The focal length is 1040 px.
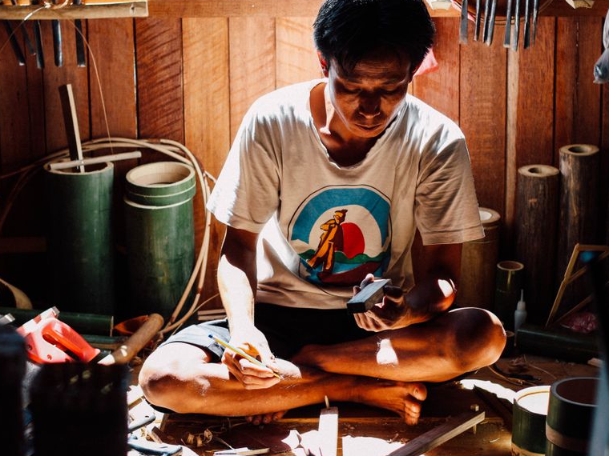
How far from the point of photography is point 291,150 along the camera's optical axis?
3666 millimetres

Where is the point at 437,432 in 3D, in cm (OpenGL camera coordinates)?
(45, -69, -348)

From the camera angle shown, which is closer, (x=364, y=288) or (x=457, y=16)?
(x=364, y=288)

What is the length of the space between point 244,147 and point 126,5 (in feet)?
3.47

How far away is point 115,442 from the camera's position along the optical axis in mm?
1543

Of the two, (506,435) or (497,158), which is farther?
(497,158)

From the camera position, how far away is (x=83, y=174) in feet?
14.6

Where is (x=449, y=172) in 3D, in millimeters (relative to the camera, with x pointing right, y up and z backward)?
(510, 195, -3635)

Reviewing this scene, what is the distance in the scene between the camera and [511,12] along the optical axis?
4539mm

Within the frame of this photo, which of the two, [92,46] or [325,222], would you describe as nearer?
[325,222]

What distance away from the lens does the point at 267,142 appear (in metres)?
3.67

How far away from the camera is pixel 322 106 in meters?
3.68

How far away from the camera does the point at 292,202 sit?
146 inches

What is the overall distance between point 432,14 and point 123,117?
148cm

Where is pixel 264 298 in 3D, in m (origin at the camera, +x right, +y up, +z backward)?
(-0.15, -0.26, -3.81)

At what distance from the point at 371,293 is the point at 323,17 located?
897mm

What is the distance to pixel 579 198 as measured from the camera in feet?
15.3

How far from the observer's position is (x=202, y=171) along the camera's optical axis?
4.80 m

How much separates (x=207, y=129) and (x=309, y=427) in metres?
1.67

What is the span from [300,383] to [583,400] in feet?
3.37

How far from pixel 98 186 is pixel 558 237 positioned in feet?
6.91
